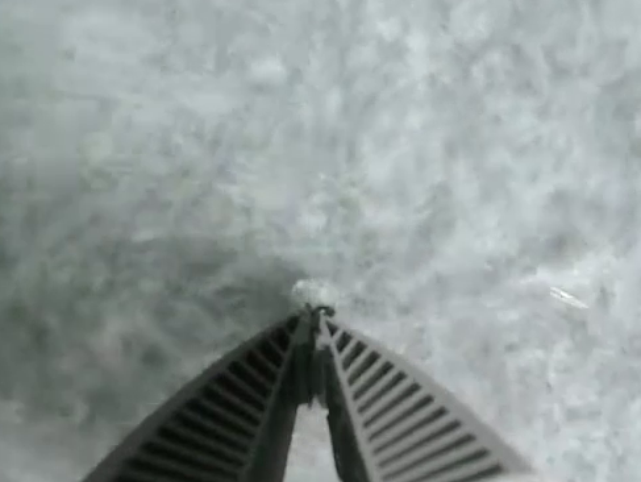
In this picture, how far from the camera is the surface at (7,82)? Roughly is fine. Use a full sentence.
The camera is separated from the surface at (7,82) by 135 millimeters.
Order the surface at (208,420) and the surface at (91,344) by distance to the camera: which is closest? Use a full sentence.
Of the surface at (208,420) and the surface at (91,344), the shallower in depth is the surface at (208,420).
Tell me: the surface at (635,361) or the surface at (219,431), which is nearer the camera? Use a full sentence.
Of the surface at (635,361) and the surface at (219,431), the one in front from the camera's view is the surface at (219,431).
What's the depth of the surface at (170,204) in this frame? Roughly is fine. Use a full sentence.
The camera sees the surface at (170,204) at a depth of 134 millimeters.
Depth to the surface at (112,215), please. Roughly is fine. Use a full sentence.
The z-distance from the camera to the surface at (112,215) is 135 millimeters.
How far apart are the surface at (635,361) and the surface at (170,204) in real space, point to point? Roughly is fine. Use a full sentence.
The real-world distance between the surface at (635,361) and the surface at (170,204) is approximately 108 millimeters.
